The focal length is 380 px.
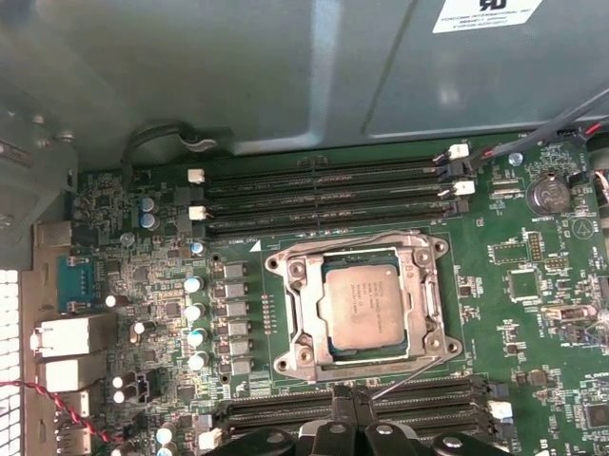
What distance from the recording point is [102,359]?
0.203m

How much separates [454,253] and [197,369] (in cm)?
15.5

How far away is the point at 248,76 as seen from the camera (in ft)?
0.477

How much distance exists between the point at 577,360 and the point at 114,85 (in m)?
0.264

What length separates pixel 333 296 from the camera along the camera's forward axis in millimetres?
203

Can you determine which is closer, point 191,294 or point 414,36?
point 414,36

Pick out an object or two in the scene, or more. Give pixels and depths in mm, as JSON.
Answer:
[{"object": "cpu", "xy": [362, 306], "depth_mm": 202}]

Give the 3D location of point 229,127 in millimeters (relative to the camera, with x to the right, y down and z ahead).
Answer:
(-38, -53, 194)

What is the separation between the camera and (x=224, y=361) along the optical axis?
207 mm

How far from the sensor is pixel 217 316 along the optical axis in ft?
0.689

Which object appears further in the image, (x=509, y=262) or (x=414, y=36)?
(x=509, y=262)

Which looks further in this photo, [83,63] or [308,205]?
[308,205]

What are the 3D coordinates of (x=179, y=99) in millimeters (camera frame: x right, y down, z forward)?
(-53, -56, 158)

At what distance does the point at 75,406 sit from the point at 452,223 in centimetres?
22.3

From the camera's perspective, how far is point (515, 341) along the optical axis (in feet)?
0.684

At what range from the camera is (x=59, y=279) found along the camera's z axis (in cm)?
20.2

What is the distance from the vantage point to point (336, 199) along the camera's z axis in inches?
8.48

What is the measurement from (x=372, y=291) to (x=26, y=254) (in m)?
0.174
